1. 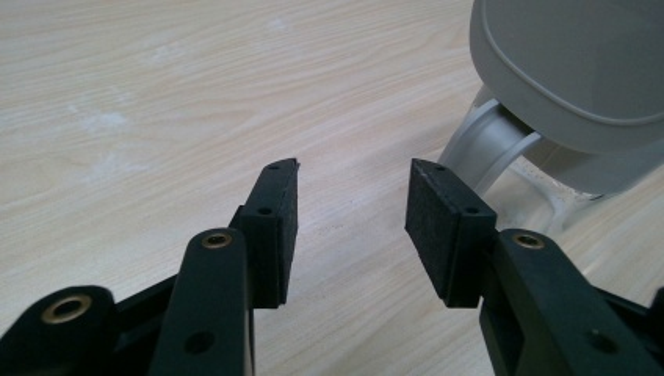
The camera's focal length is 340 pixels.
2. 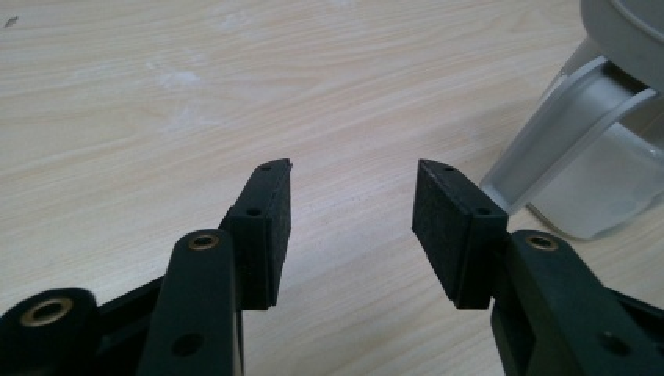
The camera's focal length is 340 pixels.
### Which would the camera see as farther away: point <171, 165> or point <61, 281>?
point <171, 165>

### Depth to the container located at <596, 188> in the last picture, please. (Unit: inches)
6.1

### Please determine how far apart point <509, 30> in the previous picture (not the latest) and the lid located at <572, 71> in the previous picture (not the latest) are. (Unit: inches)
0.9

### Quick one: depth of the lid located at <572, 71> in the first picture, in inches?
3.9

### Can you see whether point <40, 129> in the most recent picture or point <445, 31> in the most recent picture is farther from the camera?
point <445, 31> in the most recent picture

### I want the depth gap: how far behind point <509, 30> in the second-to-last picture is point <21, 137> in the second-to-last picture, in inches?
3.8

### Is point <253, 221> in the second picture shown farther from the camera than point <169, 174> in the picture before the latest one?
Nope

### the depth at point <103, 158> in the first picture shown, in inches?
8.0

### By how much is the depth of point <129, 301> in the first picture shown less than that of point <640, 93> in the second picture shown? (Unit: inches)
1.8

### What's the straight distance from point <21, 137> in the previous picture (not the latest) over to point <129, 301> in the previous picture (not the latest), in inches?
8.3

